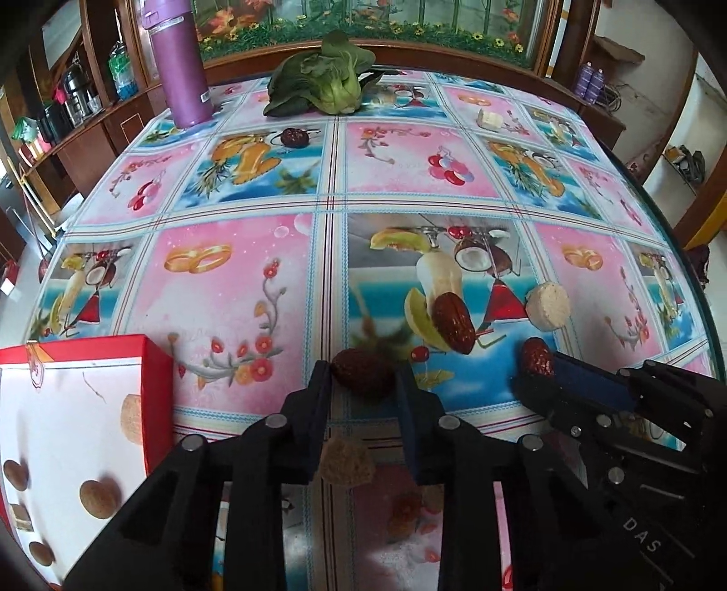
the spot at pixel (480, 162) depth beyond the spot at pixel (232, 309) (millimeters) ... 81
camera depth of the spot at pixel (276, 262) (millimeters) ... 160
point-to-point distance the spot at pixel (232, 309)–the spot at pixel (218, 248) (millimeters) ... 50
